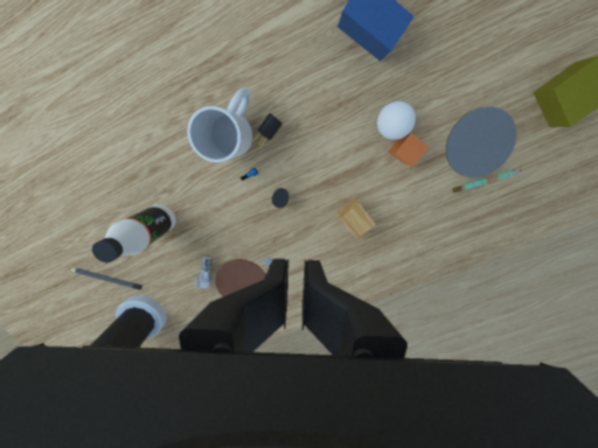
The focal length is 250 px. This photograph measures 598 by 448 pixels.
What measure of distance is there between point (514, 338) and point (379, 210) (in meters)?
1.70

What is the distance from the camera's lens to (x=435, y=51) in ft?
1.17

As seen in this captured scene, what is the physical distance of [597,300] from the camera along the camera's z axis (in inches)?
54.81

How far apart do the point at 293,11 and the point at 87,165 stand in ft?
1.30

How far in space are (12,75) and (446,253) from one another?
2.454ft

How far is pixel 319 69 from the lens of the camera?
0.36m

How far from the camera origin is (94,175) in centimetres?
42.1

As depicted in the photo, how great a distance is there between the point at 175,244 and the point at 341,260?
30.5 cm

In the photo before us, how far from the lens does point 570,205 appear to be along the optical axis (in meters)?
0.43

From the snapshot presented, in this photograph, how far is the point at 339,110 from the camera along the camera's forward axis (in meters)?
0.38

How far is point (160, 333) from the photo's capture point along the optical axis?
529mm

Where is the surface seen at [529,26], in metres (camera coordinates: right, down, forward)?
(0.314, -0.270, 0.345)

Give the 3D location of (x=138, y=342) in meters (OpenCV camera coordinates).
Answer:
(-0.280, 0.206, 0.441)

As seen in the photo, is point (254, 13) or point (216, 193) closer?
point (254, 13)

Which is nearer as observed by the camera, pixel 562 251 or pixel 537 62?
pixel 537 62

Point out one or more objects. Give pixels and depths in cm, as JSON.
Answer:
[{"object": "plug", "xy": [268, 128], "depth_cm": 36.1}, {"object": "bolt", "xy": [250, 174], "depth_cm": 40.7}, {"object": "block", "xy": [355, 218], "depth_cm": 39.8}, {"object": "bottle", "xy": [134, 233], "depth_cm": 34.5}, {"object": "cube", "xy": [408, 149], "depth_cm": 36.8}, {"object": "ball", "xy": [396, 120], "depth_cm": 34.1}]

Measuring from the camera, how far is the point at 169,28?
1.152ft

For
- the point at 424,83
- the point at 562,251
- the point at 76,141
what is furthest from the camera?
the point at 562,251
